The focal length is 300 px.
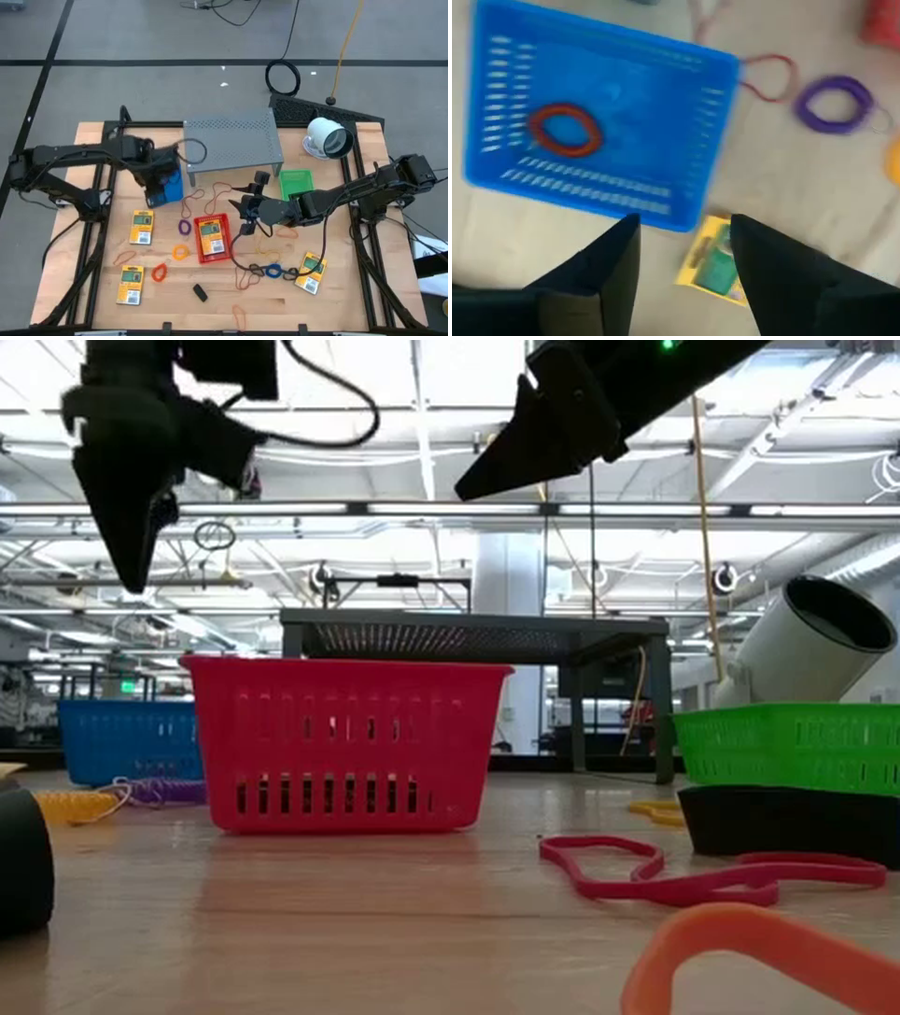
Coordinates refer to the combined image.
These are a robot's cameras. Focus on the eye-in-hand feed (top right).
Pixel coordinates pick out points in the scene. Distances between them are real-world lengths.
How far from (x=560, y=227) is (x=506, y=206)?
0.049 metres

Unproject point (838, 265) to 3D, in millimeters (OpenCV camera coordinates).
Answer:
(37, 22, 69)

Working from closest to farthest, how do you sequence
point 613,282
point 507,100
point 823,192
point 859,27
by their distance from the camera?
point 613,282, point 507,100, point 859,27, point 823,192

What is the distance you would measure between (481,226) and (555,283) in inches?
9.78

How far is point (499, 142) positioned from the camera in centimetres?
20.4

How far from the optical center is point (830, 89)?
23.4cm

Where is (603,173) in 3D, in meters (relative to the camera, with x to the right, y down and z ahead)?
(-0.059, 0.005, 0.244)

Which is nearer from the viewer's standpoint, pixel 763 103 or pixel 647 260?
pixel 763 103

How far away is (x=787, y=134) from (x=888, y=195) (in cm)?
10.3

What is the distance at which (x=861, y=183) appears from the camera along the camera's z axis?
0.837ft

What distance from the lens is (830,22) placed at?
222mm

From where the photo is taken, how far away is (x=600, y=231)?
26.0 cm

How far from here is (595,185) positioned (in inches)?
8.81

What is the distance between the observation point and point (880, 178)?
25.4 centimetres

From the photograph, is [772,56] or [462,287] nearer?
[772,56]

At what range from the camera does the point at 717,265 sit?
0.855 feet

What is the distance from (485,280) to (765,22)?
323mm
